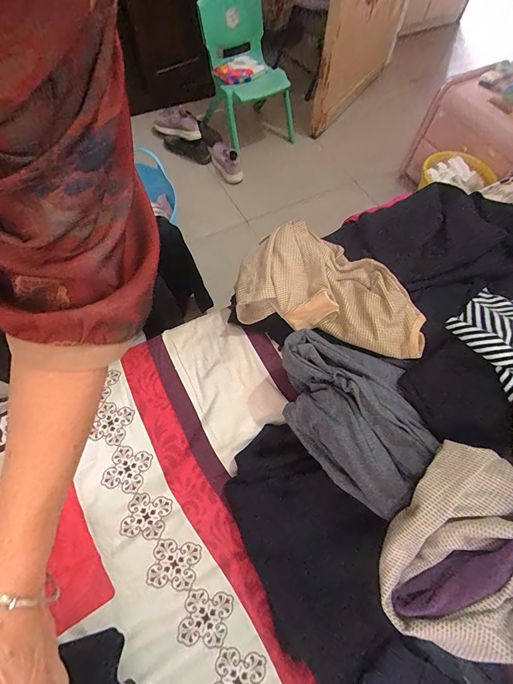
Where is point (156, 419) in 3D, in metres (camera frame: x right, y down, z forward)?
(-0.178, 0.138, 0.594)

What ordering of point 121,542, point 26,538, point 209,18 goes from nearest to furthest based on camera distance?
point 26,538
point 121,542
point 209,18

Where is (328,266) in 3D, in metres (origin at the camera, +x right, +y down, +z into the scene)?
(0.138, -0.146, 0.643)

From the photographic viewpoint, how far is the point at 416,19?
6.524ft

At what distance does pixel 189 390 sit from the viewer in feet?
2.041

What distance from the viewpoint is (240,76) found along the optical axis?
1.421 meters

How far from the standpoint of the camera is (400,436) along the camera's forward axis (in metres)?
0.487

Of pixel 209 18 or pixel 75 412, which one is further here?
pixel 209 18

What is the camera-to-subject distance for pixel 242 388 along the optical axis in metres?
0.627

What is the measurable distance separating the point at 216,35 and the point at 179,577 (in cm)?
191.9

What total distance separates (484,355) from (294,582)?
46.4cm

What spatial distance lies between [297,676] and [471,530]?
0.302 metres

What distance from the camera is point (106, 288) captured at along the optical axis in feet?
0.871

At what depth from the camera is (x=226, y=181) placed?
1550mm

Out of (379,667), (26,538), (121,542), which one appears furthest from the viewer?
(121,542)

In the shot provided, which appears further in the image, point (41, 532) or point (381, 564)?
point (381, 564)

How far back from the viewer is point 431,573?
410 mm

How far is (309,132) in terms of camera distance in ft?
5.928

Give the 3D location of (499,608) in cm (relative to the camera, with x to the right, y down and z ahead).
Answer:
(26.7, 29.3, 36.7)

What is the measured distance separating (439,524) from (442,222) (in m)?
0.593

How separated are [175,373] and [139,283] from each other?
384mm

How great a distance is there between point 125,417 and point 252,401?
22.6cm
